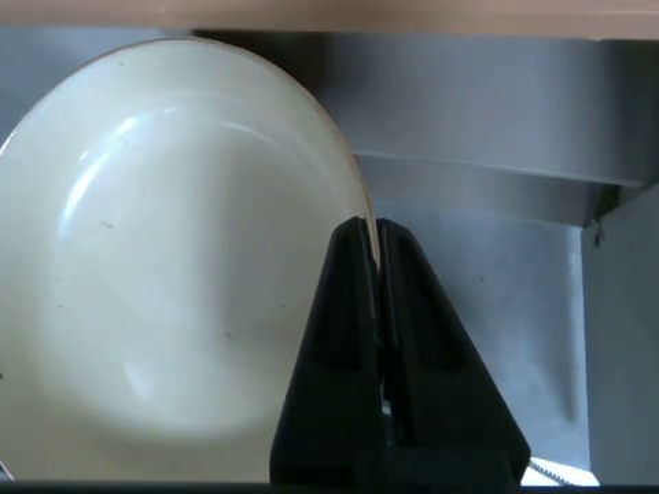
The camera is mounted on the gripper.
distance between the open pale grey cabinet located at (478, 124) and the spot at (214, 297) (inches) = 18.2
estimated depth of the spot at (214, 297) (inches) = 6.2
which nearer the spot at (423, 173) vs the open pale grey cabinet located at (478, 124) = open pale grey cabinet located at (478, 124)
